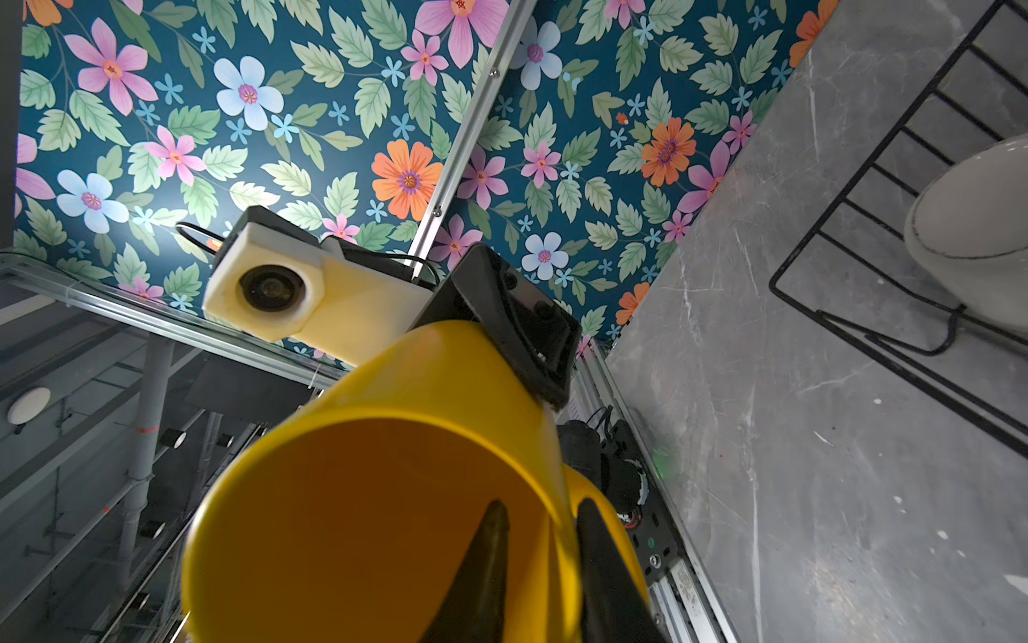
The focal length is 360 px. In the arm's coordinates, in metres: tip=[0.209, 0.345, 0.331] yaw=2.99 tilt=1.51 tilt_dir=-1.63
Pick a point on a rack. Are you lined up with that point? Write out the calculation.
Rack: at (954, 318)
Where the gripper would land if it went straight down: (534, 516)
Error right in the picture ≈ 0.117 m
Error up in the picture ≈ 0.163 m
Picture right, in the arm's axes = (cos(yaw), sin(yaw)) = (cos(2.99), sin(2.99)) = (-0.989, 0.151)
Picture up, in the arm's axes = (-sin(yaw), cos(yaw)) = (-0.151, -0.989)
Move = error right × picture right + error up × picture up = 0.117 × (-0.989, 0.151) + 0.163 × (-0.151, -0.989) = (-0.140, -0.144) m
Goal = tip + move = (0.209, 0.345) + (-0.140, -0.144) = (0.069, 0.201) m
Distance to move = √((-0.140)² + (-0.144)²) = 0.201 m
Lined up (within 0.02 m)? 0.201 ≥ 0.02, so no
